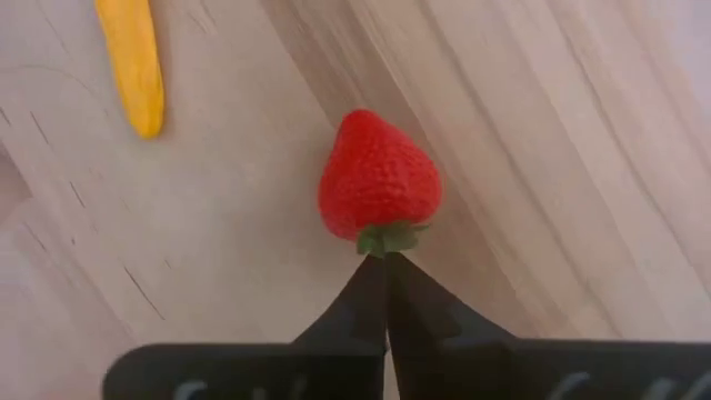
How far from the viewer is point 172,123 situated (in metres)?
0.135

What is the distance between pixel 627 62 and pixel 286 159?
0.134 m

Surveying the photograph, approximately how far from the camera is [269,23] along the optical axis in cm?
13.2

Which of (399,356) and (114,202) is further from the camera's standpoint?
(114,202)

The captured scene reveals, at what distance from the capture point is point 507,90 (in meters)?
0.135

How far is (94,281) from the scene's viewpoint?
141 millimetres

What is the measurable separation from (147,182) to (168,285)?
4.1 cm

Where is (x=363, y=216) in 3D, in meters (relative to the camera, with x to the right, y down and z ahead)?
(0.004, 0.004, 0.111)

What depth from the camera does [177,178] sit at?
0.451 ft

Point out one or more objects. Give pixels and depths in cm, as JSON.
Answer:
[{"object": "red strawberry", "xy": [378, 182], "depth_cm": 10.9}]

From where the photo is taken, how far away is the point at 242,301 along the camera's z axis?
142 mm

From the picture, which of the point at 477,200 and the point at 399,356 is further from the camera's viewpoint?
the point at 477,200

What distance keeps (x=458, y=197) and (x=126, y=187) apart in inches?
5.05

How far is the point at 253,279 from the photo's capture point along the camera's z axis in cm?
14.1

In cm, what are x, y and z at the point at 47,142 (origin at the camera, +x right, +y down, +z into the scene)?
(-11.7, -2.3, 13.6)

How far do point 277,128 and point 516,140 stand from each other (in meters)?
0.091

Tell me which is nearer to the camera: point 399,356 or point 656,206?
point 399,356

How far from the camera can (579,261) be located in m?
0.141
